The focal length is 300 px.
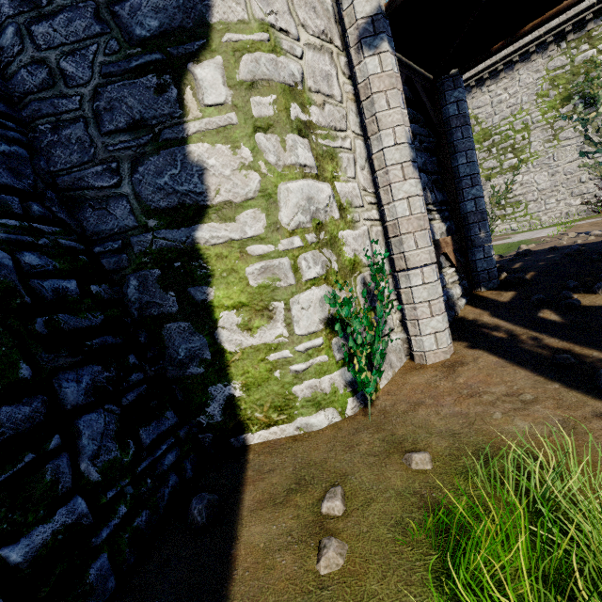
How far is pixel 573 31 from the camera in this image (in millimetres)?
20500

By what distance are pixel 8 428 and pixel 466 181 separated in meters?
7.55

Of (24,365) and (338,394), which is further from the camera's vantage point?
(338,394)

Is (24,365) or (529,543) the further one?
(24,365)

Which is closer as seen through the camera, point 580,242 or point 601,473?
point 601,473

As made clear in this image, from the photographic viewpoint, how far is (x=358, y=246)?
4199mm

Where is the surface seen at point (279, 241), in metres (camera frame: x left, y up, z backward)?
(0.24, 0.69, -3.47)

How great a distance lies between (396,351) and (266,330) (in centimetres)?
218

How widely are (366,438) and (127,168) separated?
3.99m

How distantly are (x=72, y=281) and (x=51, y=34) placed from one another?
2783 mm

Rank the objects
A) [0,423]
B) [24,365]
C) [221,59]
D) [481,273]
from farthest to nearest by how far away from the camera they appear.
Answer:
[481,273], [221,59], [24,365], [0,423]

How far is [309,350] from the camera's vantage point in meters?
3.59

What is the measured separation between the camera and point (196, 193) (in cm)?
341

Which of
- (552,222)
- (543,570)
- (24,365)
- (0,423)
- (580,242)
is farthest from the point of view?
(552,222)

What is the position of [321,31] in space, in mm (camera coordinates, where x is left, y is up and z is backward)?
(-275, 3662, -4090)

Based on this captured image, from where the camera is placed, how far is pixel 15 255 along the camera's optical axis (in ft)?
8.63

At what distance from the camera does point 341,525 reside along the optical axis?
2.22 meters

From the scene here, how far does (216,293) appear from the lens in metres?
3.51

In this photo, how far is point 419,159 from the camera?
5648 mm

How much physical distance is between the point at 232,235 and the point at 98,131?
74.4 inches

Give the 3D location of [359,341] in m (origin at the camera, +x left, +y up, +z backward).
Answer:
(-0.68, -0.47, -3.49)

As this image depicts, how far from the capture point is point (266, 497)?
270cm

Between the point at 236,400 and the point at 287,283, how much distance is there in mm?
1532
